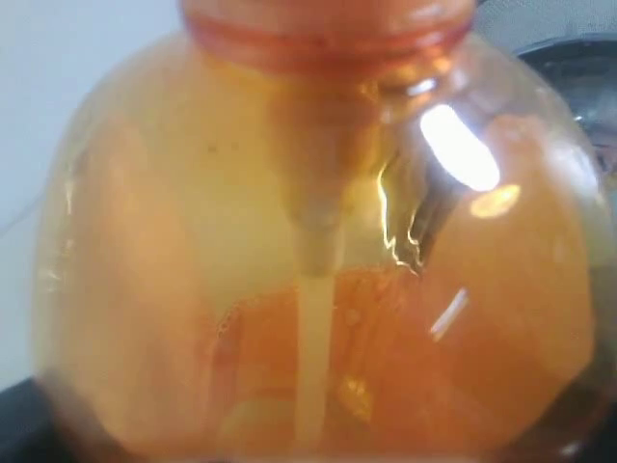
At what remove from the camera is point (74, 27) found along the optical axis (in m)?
0.33

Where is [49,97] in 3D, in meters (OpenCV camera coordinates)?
(-0.192, -0.084, 0.358)

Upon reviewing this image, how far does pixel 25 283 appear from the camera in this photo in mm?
380

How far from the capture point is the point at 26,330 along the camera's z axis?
0.36m

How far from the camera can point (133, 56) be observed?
373 millimetres

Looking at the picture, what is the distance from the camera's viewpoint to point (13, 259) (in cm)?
40.2

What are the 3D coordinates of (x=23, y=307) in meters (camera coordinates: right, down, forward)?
(-0.219, 0.075, 0.370)

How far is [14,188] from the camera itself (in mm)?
394

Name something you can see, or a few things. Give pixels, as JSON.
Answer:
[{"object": "bottle", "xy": [319, 290]}]

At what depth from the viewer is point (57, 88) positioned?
357 mm

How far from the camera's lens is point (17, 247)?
408 mm

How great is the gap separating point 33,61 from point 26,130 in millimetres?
59
